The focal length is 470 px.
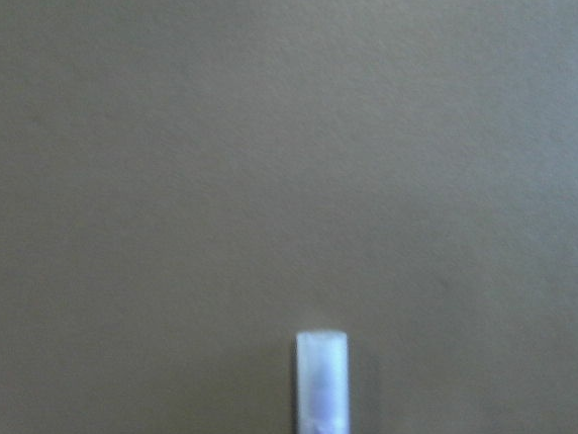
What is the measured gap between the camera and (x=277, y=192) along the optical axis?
0.153 m

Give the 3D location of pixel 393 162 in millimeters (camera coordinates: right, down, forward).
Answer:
(35, -18, 157)

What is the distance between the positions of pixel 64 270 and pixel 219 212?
52 millimetres

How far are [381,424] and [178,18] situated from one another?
148mm

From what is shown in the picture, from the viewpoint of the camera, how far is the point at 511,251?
16.0 cm

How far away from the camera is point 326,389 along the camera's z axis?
142 millimetres

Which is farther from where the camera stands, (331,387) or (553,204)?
(553,204)

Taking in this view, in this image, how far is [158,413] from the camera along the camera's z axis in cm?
14.7

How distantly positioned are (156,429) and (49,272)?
6.0cm

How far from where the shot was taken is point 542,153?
16.2cm

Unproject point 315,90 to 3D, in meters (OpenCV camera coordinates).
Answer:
(0.009, -0.042, 0.155)

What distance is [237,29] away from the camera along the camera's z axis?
0.153 metres

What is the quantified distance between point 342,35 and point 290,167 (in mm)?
47

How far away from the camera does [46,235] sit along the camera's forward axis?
14.6 cm

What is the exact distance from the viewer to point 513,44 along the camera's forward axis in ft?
0.533

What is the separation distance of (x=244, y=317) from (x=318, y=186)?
4.9 cm

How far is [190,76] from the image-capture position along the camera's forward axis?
0.152 meters

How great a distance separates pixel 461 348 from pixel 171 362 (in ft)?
0.315

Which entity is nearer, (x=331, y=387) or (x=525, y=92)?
(x=331, y=387)

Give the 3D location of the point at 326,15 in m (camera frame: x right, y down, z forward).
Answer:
(0.013, -0.067, 0.157)
